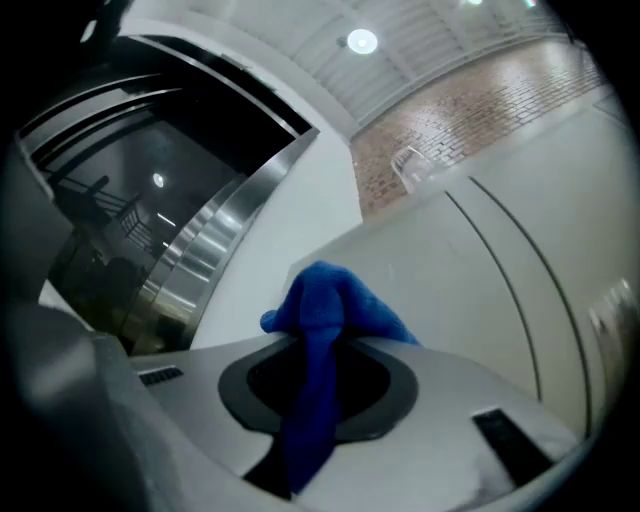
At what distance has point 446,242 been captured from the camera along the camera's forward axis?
0.351 feet

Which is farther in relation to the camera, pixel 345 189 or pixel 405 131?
pixel 405 131

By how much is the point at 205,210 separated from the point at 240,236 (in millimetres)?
317

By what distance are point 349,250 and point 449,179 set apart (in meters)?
0.152

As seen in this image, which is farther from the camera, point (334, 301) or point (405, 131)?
point (405, 131)

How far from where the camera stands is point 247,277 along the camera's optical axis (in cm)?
27.7

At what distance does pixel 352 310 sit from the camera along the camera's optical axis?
0.089 m

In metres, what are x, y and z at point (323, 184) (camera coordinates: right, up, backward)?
(0.015, 0.360, -0.747)

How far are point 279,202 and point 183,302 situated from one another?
1.168 feet

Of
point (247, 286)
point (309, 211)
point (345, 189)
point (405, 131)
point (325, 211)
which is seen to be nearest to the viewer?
point (247, 286)

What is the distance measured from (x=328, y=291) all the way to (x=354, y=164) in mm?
2013

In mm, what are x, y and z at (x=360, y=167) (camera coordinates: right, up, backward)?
(438, 946, -1503)

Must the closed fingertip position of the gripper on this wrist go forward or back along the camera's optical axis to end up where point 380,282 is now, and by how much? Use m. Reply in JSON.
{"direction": "forward", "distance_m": 0.033}

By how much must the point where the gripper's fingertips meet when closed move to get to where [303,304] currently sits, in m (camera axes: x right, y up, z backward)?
(-0.004, 0.021, 0.014)

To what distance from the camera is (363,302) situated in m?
0.089

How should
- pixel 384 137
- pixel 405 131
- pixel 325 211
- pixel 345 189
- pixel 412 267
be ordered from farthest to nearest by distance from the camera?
1. pixel 384 137
2. pixel 405 131
3. pixel 345 189
4. pixel 325 211
5. pixel 412 267

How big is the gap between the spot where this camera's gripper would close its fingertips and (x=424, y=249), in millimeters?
116

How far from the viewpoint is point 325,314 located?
0.291ft

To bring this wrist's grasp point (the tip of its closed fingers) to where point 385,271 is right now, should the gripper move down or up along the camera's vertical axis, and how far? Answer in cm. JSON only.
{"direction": "up", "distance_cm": 3.5}

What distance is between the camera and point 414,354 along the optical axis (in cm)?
5.8

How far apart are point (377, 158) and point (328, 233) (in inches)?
49.97

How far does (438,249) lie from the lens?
0.362ft

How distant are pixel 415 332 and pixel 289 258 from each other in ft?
1.075

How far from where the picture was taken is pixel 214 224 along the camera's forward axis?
0.254 meters

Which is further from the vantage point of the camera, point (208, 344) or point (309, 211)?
point (309, 211)

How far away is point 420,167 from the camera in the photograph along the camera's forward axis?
199 millimetres

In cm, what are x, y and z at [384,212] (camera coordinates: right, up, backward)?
(8.5, 5.5, -18.9)
